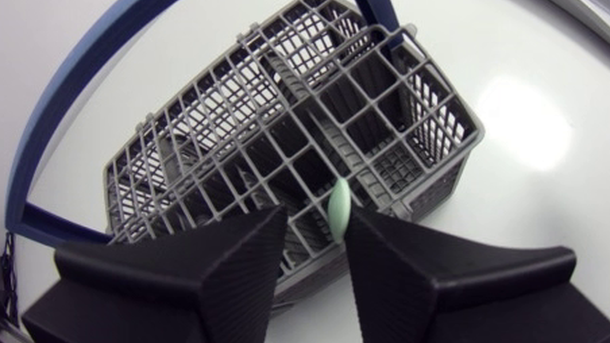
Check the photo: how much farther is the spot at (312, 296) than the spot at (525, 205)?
0.046 m
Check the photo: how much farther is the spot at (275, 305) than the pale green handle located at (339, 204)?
0.090 m
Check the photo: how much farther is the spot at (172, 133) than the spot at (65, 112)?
0.102 m
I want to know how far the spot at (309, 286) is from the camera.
0.201 m
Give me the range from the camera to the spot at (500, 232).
0.200 m
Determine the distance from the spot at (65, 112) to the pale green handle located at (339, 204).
0.101 m
